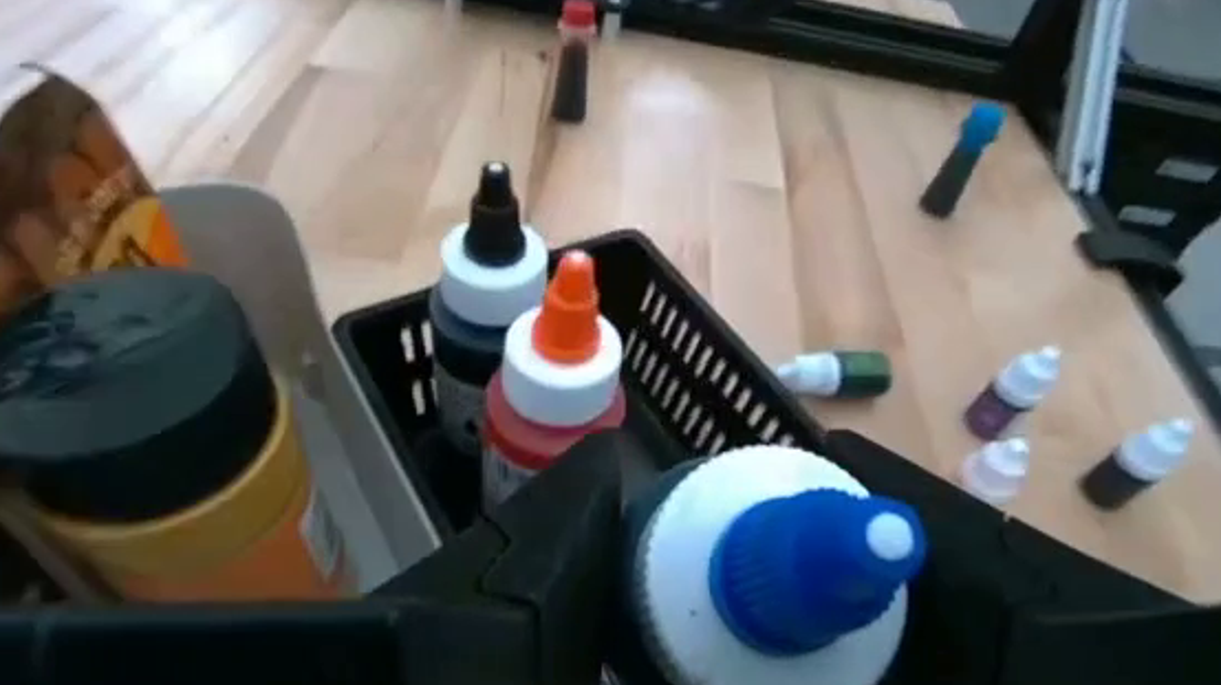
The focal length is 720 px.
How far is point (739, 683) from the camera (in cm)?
7.0
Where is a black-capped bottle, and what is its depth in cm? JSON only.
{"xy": [488, 272], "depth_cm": 18.0}
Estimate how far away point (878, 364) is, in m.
0.29
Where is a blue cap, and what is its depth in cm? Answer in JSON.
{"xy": [798, 569], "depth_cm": 6.1}
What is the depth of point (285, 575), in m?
0.16
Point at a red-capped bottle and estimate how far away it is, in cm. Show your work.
Location: (567, 357)
Endpoints: (494, 378), (618, 378)
Span in the image = 618 − 494 = 124 px
Real span ≈ 3.0 cm
Depth = focal length × real span ÷ span in the image = 720 × 3.0 ÷ 124 = 17.4 cm
